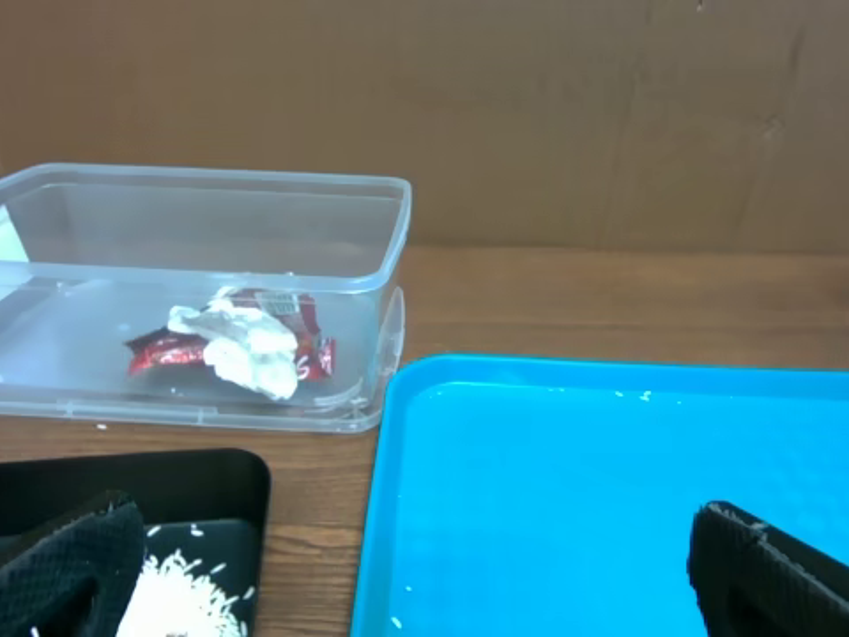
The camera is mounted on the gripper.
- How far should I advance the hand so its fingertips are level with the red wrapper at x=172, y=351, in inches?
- Approx. 9.1 in.
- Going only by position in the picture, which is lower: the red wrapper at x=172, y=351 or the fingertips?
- The fingertips.
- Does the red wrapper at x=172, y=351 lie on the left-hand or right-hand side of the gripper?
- Left.
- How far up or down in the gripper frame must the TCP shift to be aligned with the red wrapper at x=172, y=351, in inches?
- 3.8 in down.
